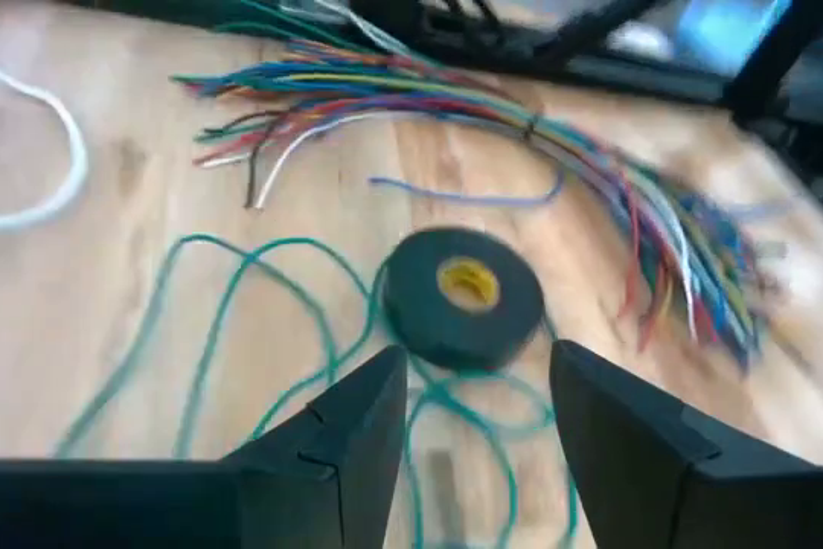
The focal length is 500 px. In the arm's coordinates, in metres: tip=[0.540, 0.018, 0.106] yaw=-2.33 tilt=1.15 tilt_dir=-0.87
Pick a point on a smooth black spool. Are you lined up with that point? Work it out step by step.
Smooth black spool: at (464, 340)
Spot straight below the gripper: (402, 529)
Gap right in the picture ≈ 0.019 m
Gap up in the picture ≈ 0.073 m
Picture right, in the arm's axes = (cos(yaw), sin(yaw)) = (cos(-2.33), sin(-2.33)) = (-0.688, -0.725)
Picture up, in the arm's axes = (-sin(yaw), cos(yaw)) = (0.725, -0.688)
Move = gap right × picture right + gap up × picture up = 0.019 × (-0.688, -0.725) + 0.073 × (0.725, -0.688) = (0.040, -0.064) m
Target = tip + move = (0.540, 0.018) + (0.040, -0.064) = (0.580, -0.046) m
Distance to move = √(0.040² + (-0.064)²) = 0.075 m
Lined up (within 0.02 m)? 0.075 ≥ 0.02, so no
